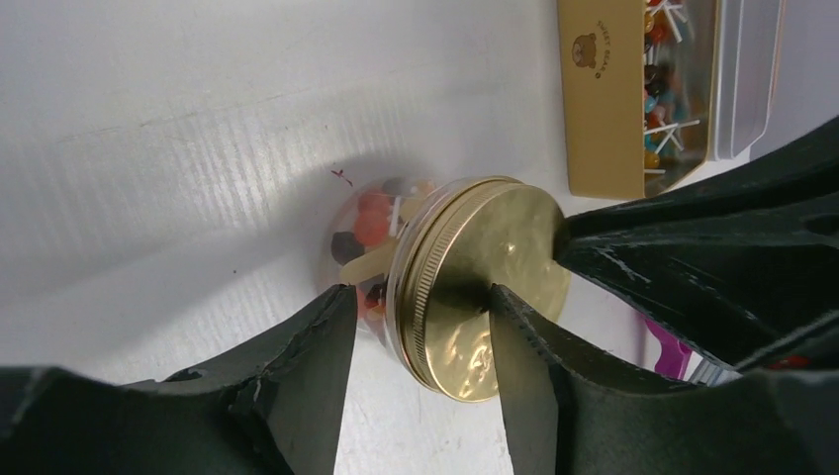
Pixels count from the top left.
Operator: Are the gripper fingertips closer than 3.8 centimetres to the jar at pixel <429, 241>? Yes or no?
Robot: yes
